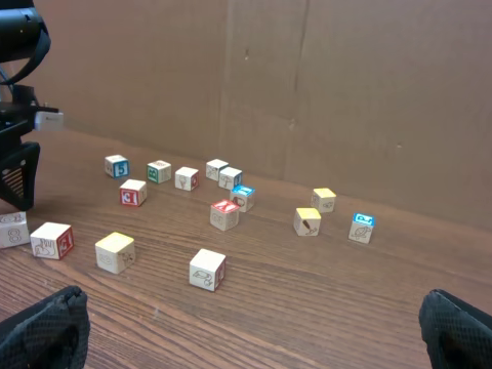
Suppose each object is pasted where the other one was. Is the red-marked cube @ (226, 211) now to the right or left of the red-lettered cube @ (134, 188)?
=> left
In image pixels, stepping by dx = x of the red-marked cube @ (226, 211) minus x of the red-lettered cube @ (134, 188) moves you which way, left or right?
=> right
